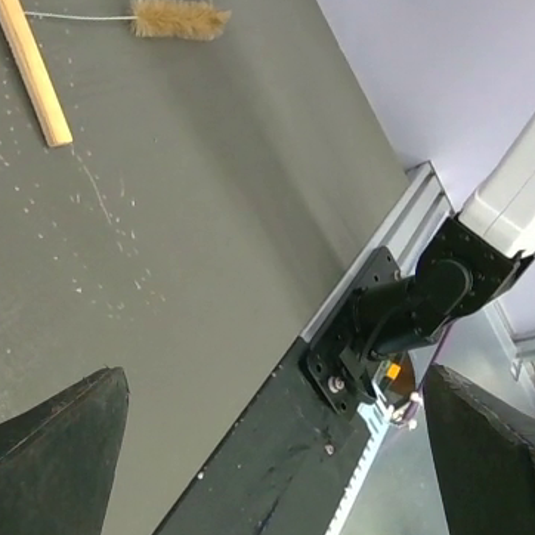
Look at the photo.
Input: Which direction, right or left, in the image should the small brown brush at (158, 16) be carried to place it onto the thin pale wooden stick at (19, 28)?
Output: left
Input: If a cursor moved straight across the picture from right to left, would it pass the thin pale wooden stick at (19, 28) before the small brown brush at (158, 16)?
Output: no
